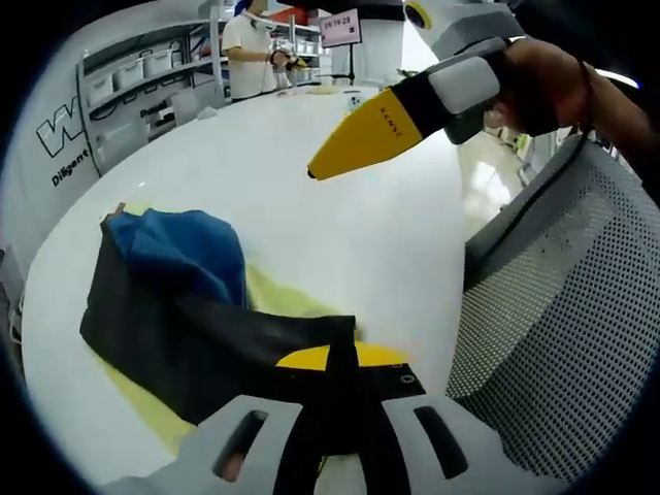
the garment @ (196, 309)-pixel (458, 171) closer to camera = The garment @ (196, 309).
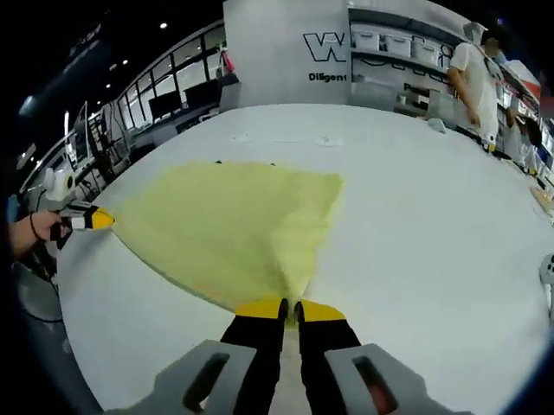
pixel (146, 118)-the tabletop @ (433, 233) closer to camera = The tabletop @ (433, 233).
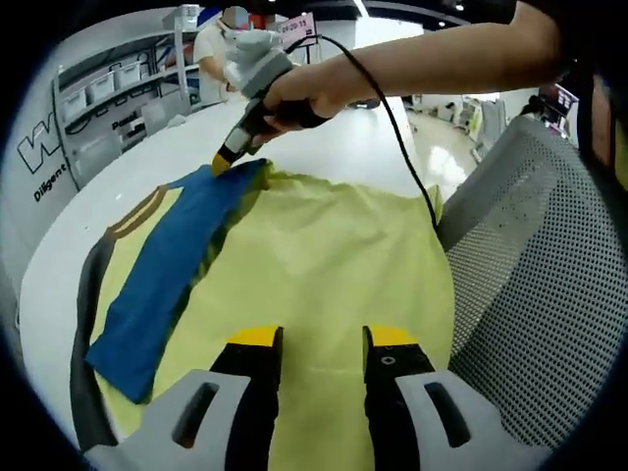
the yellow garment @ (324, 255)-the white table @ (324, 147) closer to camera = The yellow garment.
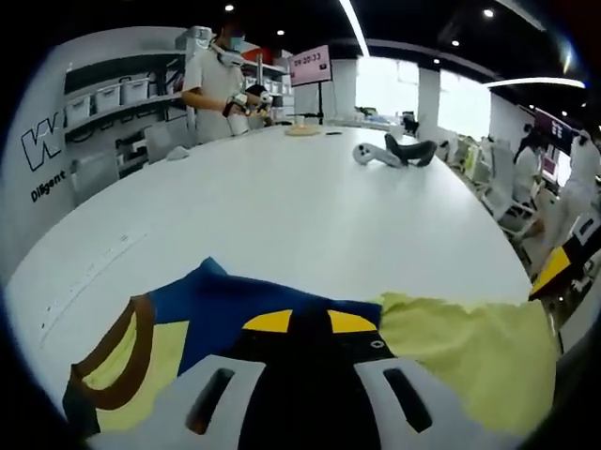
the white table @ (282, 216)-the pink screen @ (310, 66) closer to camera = The white table.
